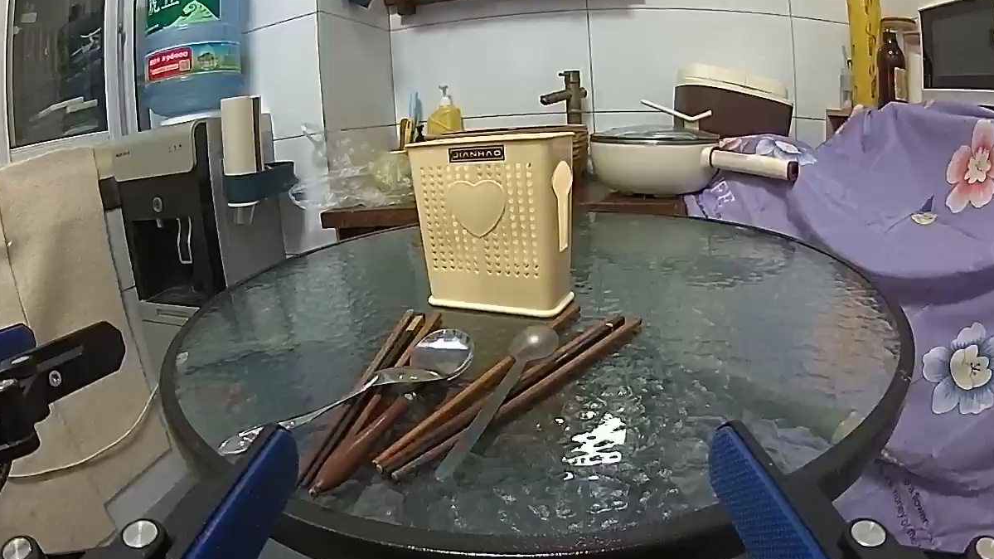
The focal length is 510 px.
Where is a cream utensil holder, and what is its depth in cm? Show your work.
Location: (492, 192)
Edge pixels: (490, 132), (490, 311)
Size in the image = 311 - 132 = 179 px
True size: about 16.2 cm
Depth = focal length * true size / size in the image = 510 * 16.2 / 179 = 46.2 cm
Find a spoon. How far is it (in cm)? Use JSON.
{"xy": [534, 342], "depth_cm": 36.2}
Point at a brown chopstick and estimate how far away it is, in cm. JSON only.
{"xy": [566, 372], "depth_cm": 34.3}
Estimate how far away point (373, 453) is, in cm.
27.1
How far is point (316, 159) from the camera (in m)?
1.15
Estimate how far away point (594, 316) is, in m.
0.45
